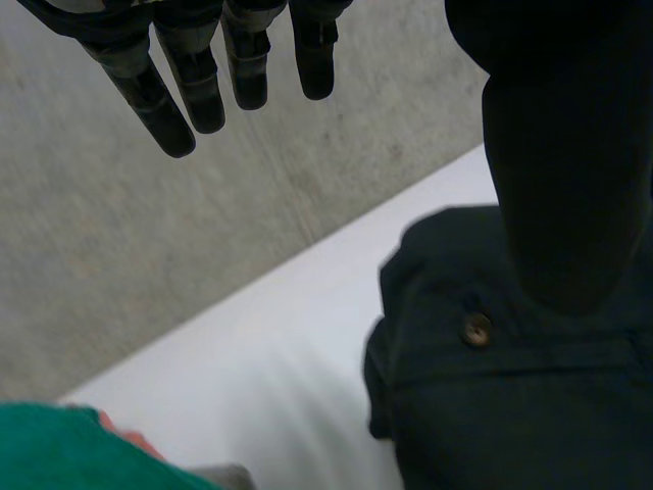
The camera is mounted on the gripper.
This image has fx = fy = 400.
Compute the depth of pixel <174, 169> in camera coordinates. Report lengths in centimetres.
57.7cm
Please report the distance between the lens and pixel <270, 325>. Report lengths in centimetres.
54.0cm
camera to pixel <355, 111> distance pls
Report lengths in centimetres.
67.3cm
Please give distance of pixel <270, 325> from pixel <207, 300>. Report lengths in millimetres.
150mm
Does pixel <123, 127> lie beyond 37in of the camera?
Nope
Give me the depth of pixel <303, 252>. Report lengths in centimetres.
67.7cm
